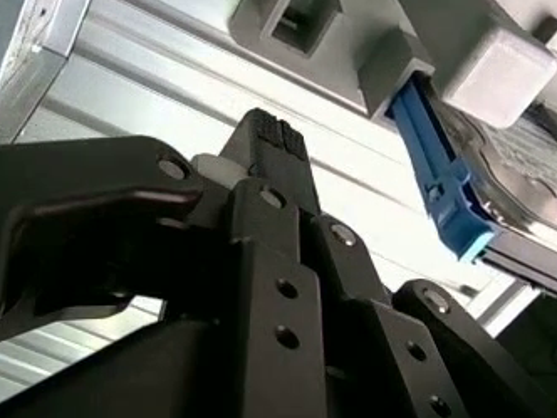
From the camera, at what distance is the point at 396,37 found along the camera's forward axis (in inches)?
13.64

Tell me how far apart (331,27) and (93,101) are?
147mm

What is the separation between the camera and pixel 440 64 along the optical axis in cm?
23.1

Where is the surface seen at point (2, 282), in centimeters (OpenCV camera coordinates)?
(-3.2, 0.8, 7.4)

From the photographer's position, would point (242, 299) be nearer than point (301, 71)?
Yes

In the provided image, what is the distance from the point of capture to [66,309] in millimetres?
102

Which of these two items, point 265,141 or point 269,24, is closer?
point 265,141

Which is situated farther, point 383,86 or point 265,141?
point 383,86

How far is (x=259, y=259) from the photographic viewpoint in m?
0.098

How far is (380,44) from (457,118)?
77 millimetres

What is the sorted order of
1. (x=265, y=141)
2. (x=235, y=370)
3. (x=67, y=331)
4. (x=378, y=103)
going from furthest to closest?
1. (x=67, y=331)
2. (x=378, y=103)
3. (x=265, y=141)
4. (x=235, y=370)

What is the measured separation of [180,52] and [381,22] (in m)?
0.108

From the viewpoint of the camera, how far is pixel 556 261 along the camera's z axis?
247 mm

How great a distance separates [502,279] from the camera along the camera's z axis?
45.4cm

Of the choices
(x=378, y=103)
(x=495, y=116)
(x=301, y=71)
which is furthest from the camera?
(x=301, y=71)

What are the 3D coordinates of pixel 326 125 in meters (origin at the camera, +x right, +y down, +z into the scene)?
(0.027, -0.049, 0.388)

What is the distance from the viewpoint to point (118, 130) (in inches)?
15.18

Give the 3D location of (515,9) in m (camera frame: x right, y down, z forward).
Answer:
(0.120, -0.101, 0.344)

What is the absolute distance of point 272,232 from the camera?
0.113 m

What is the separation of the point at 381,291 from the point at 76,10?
276 mm

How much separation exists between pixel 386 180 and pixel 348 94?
65 millimetres

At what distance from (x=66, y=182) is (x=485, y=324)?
1.401 ft

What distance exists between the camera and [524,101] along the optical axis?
0.728 feet
